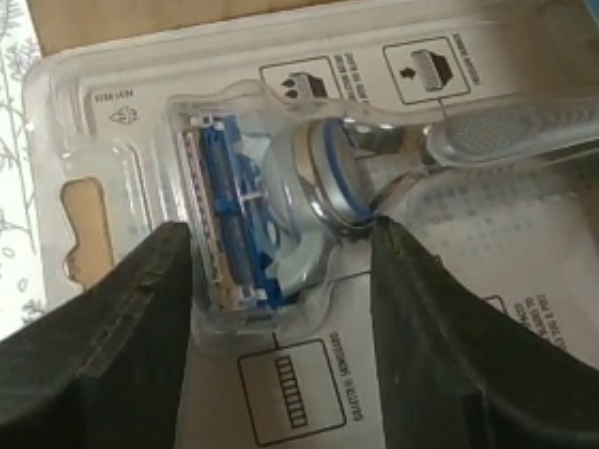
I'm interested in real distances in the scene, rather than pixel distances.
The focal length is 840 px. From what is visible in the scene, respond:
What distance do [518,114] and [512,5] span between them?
4.6 cm

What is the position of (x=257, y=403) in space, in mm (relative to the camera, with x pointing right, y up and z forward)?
(-7, -30, 147)

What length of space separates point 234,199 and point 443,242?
4.1 cm

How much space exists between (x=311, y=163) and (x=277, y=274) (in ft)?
0.07

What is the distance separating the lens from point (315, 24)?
0.604 feet

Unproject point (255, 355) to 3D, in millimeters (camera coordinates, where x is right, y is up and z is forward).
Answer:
(-8, -23, 151)

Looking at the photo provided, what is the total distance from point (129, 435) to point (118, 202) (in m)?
0.07

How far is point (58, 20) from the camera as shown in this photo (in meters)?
0.17

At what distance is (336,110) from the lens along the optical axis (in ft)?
0.56

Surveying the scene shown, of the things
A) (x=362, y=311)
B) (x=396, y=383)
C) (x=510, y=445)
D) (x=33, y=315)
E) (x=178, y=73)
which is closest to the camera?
(x=510, y=445)

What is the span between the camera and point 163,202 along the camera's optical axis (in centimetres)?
16.3

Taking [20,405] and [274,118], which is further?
[274,118]

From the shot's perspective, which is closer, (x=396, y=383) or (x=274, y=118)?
(x=396, y=383)

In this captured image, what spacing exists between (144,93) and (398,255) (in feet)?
0.25

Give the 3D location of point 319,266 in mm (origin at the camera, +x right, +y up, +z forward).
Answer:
(4, -7, 151)

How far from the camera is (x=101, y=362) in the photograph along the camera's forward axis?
8.7 cm

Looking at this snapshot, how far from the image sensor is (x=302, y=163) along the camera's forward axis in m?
0.15

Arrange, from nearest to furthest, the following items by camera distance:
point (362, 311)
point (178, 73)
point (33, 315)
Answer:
1. point (362, 311)
2. point (178, 73)
3. point (33, 315)

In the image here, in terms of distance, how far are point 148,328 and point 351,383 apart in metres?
0.06

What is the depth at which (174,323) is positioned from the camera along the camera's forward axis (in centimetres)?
12.5

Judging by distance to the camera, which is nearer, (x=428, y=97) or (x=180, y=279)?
(x=180, y=279)

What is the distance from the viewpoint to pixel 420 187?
0.16 meters

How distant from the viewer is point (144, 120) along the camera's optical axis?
171 mm
